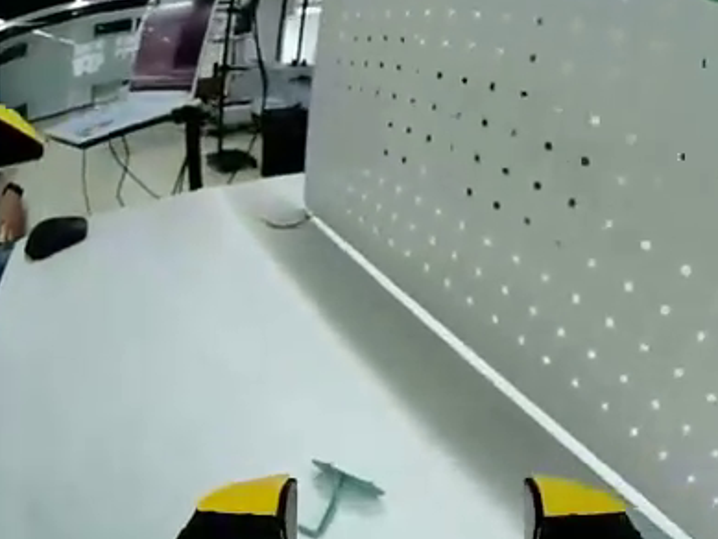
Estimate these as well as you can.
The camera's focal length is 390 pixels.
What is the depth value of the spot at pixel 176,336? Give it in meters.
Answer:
0.297 m.
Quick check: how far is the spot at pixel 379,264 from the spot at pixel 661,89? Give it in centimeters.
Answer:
29.2 cm.
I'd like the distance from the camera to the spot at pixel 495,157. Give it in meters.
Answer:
0.237 m.
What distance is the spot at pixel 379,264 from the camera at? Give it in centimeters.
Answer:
38.3 cm.
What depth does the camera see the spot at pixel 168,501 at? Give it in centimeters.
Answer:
17.7 cm.
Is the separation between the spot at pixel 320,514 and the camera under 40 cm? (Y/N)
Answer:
Y.
